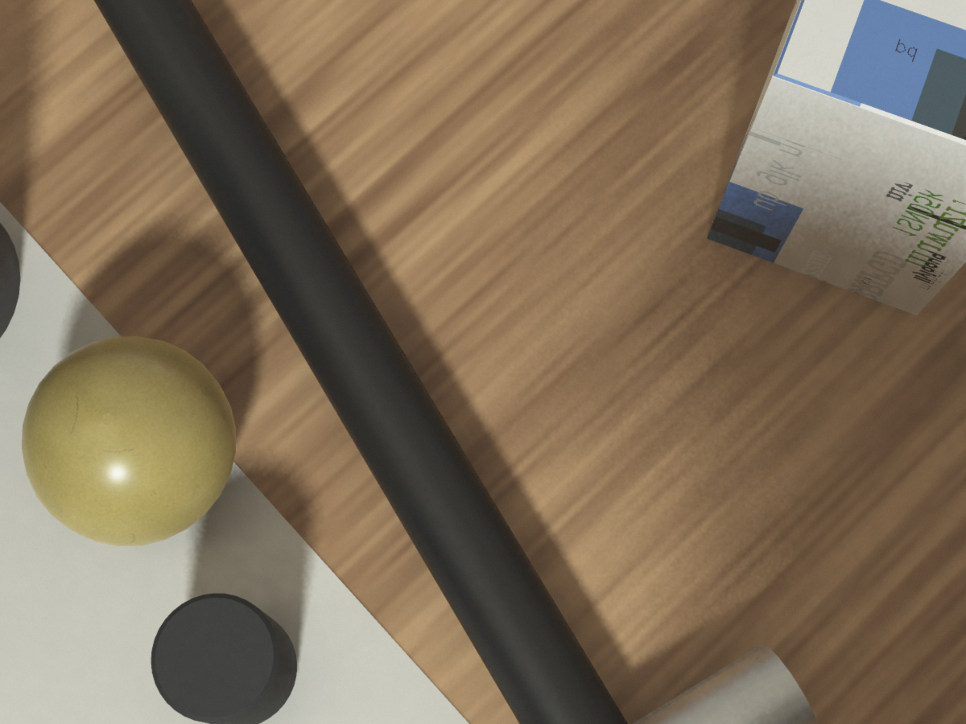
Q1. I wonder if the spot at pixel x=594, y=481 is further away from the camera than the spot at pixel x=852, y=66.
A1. yes

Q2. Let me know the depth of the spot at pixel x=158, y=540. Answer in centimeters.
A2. ~45.4 centimetres

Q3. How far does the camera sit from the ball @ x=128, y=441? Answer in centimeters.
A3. ~43.1 centimetres

